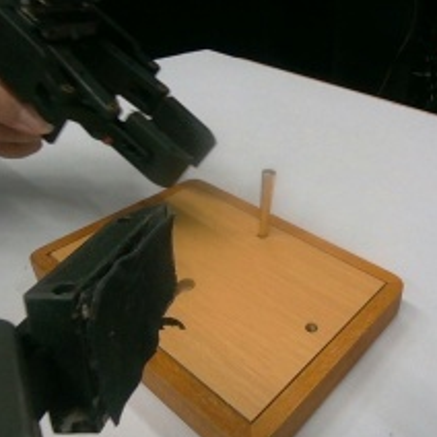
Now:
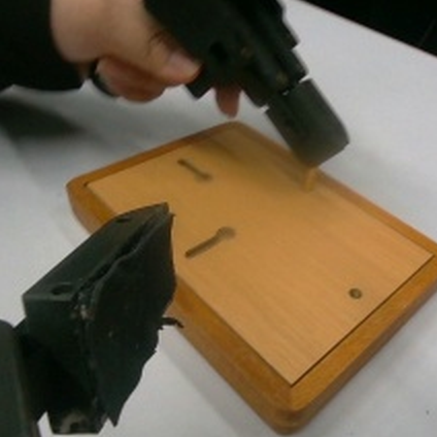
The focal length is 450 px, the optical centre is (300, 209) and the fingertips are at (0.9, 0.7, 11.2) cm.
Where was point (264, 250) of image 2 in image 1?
[223, 296]
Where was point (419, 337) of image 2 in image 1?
[381, 362]
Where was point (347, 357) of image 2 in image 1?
[305, 389]
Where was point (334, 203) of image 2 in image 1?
[289, 245]
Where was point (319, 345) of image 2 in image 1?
[278, 380]
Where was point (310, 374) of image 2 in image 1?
[269, 409]
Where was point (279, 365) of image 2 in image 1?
[238, 405]
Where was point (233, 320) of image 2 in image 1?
[193, 366]
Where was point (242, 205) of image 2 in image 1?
[200, 256]
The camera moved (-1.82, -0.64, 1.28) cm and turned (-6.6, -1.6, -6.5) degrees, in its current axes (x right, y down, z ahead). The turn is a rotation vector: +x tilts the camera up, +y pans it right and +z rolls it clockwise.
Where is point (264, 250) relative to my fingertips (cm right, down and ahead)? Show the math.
Same point in image 1: (223, 296)
Lens distortion: small
With the camera's turn undone = (223, 296) rotated by (6.6, 1.6, 6.5) degrees = (231, 235)
Shift in x = 231 - 264 = -33 px
Pixels from centre = 231 - 300 = -69 px
Depth = (focal length * move right - pixels from centre * move ahead) / shift = (450 * (-1.82) - (-69) * 1.28) / (-33) = (-819 - (-88.32)) / (-33) = -730.68 / (-33) = 22.1 cm
Right of the camera = (x - centre x) * depth / focal length = (264 - 300) * 22.1 / 450 = -1.8 cm
Down from the camera = (y - centre y) * depth / focal length = (250 - 209) * 22.1 / 450 = 2.0 cm
From the fingertips = (right, down, depth) - fingertips = (-1.8, 2.0, 22.1) - (0.9, 0.7, 11.2) = (-2.7, 1.3, 10.9) cm
Would the fingertips close on that exact spot? no
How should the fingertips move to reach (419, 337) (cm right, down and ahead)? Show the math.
Same point in image 1: (381, 362)
Lens distortion: small
With the camera's turn undone = (381, 362) rotated by (6.6, 1.6, 6.5) degrees = (377, 315)
Shift in x = 377 - 419 = -42 px
Pixels from centre = 377 - 300 = 77 px
Depth = (focal length * move right - pixels from centre * move ahead) / shift = (450 * (-1.82) - 77 * 1.28) / (-42) = (-819 - 98.56) / (-42) = -917.56 / (-42) = 21.8 cm
Right of the camera = (x - centre x) * depth / focal length = (419 - 300) * 21.8 / 450 = 5.8 cm
Down from the camera = (y - centre y) * depth / focal length = (337 - 209) * 21.8 / 450 = 6.2 cm
From the fingertips = (right, down, depth) - fingertips = (5.8, 6.2, 21.8) - (0.9, 0.7, 11.2) = (4.9, 5.5, 10.6) cm
Would the fingertips close on that exact spot? no
